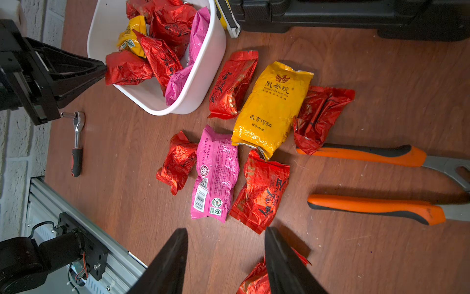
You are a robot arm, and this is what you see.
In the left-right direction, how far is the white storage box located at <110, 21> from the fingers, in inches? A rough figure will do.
9 inches left
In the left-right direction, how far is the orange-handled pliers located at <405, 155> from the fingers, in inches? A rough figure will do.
7 inches right
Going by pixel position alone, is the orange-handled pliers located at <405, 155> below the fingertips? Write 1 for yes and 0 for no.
0
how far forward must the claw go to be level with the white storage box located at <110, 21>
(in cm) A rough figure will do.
around 31 centimeters
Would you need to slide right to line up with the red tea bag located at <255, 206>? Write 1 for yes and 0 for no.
1
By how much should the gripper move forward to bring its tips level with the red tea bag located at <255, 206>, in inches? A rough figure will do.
around 4 inches
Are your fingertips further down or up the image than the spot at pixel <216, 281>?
up
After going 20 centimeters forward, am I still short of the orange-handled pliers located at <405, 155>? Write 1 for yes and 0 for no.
0
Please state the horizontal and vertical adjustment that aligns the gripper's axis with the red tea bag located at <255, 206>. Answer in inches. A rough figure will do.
1 inch right and 3 inches down
